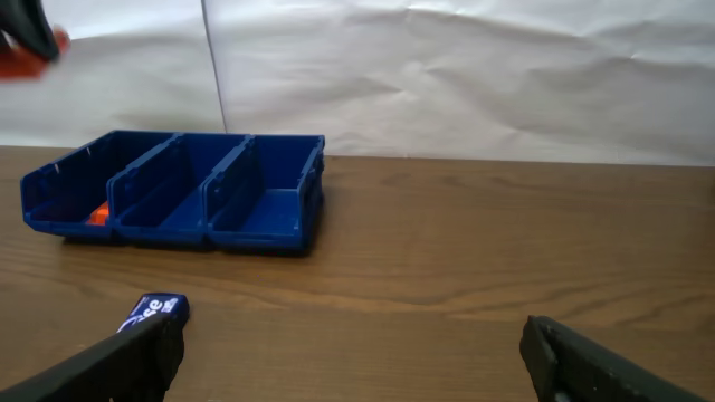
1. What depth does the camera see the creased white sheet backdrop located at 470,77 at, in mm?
The depth is 550 mm.
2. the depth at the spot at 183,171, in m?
It's roughly 0.481 m from the lens.
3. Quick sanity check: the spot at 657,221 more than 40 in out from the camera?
No.
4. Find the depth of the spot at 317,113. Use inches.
The depth is 22.8 in.
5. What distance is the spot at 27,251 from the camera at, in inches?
15.8 in.
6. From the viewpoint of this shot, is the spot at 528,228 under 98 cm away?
Yes.
